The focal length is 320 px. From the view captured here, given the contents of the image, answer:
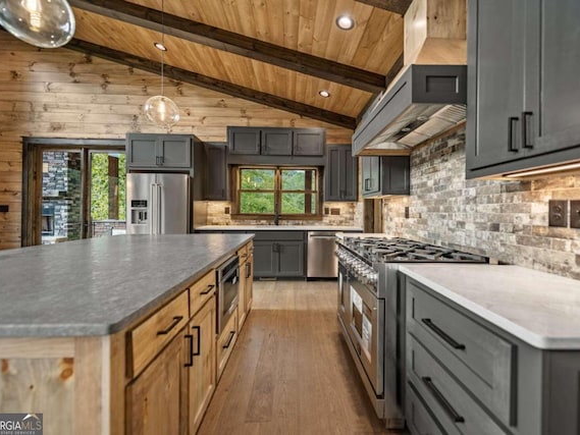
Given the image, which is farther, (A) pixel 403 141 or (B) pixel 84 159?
(B) pixel 84 159

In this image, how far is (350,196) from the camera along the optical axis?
18.1 ft

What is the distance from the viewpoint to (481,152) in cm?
142

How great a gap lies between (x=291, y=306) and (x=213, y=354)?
202cm

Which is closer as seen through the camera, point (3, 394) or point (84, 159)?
point (3, 394)

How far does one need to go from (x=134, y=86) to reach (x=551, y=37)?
6.17m

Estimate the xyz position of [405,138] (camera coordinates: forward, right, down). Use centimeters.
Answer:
(248, 90, -62)

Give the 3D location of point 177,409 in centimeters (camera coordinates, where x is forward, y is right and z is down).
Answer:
(131, -45, 77)

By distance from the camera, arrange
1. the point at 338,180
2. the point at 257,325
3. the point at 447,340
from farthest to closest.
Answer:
the point at 338,180 → the point at 257,325 → the point at 447,340

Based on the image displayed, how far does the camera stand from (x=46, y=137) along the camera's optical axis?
5652mm

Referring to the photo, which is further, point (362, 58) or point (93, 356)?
point (362, 58)

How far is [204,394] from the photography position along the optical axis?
5.65 feet

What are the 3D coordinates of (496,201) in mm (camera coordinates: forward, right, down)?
(1817, 1203, -95)

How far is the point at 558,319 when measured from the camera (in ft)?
2.76

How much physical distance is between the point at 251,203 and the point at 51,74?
13.2 feet

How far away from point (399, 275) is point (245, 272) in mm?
1874

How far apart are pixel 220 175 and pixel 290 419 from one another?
14.2 feet

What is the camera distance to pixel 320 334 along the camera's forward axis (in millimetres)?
2988

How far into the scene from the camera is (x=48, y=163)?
5.82 meters

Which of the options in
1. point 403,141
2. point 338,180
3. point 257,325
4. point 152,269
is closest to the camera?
point 152,269

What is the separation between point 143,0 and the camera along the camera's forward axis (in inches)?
150

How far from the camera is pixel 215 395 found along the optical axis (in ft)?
6.73

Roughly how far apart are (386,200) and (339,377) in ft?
7.72
